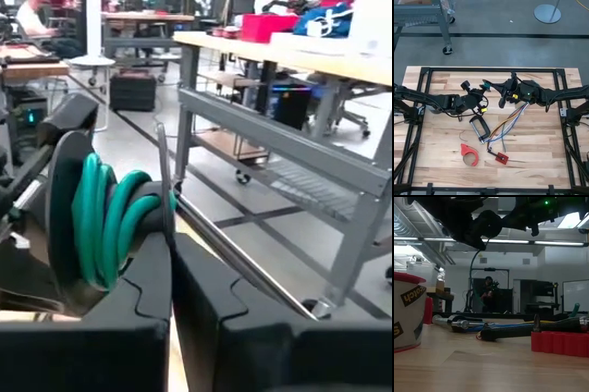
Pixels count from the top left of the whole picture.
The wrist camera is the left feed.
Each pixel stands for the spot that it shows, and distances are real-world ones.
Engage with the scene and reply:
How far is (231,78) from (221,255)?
1.416 metres

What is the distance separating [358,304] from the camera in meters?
1.618

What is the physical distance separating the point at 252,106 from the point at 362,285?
957 mm

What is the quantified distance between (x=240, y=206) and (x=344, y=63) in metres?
1.271

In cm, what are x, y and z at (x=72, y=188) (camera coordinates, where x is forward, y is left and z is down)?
(11.2, 4.1, -0.2)

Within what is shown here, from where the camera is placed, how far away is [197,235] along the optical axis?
1.945ft

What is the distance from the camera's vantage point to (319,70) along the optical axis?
3.820 ft

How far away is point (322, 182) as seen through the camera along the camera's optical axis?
154.5 centimetres

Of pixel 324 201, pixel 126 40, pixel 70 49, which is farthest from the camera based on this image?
pixel 126 40

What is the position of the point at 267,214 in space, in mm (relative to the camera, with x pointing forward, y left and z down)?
(2225, -414, 113)

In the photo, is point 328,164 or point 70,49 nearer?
point 328,164

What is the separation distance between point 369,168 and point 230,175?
1.518 metres

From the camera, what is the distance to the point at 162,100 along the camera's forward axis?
13.589 ft

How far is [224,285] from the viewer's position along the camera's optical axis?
0.072 meters

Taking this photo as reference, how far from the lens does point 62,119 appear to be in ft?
0.586

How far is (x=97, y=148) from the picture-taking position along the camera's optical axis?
110.42 inches

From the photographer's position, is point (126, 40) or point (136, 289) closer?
point (136, 289)
